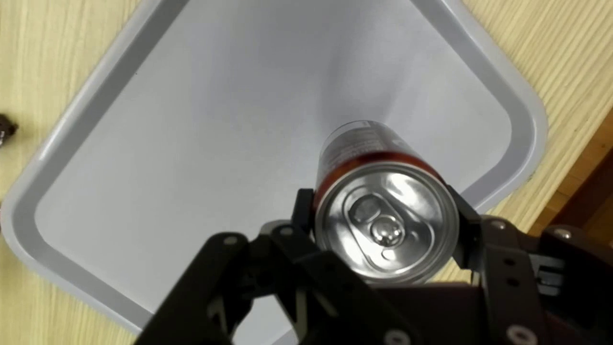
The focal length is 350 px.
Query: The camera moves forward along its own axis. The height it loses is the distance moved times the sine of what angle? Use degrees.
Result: 68
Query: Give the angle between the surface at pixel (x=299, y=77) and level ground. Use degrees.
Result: 0
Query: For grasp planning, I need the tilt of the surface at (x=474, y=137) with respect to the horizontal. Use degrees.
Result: 0
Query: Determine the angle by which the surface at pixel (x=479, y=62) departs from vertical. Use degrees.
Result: 34
